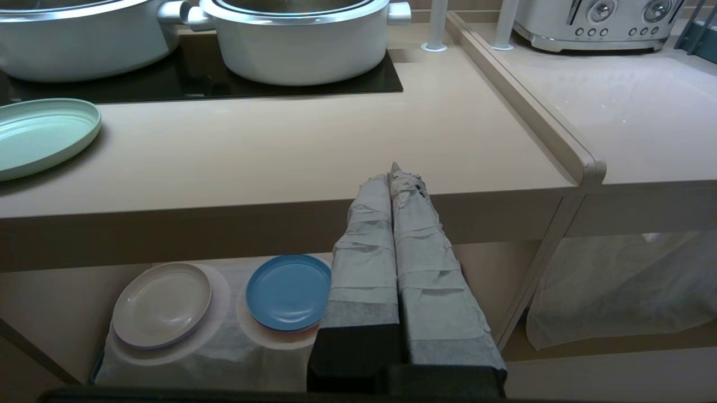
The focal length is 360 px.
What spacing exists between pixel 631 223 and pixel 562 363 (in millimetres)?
450

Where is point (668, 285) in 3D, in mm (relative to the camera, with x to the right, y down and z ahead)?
(655, 173, 756)

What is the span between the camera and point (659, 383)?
2.913ft

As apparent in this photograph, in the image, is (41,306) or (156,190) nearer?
(156,190)

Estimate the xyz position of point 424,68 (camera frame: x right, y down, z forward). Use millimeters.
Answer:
(124, -258, 683)

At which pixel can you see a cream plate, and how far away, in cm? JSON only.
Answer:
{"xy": [161, 304], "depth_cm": 76.4}

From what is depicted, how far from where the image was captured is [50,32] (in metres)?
0.565

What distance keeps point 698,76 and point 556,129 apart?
17.48 inches

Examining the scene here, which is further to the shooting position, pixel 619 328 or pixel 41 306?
pixel 619 328

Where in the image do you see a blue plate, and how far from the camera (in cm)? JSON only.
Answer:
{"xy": [289, 291], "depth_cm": 78.8}

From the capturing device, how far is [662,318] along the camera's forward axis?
0.795 m

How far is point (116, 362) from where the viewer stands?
2.278 feet

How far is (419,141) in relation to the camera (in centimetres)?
49.1

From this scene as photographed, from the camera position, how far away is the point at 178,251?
43.8cm

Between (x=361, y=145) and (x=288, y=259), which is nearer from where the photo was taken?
(x=361, y=145)

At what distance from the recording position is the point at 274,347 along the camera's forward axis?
2.298ft

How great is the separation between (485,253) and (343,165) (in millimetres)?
389

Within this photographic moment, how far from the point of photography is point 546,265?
530 mm

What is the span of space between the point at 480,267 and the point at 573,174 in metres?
0.339
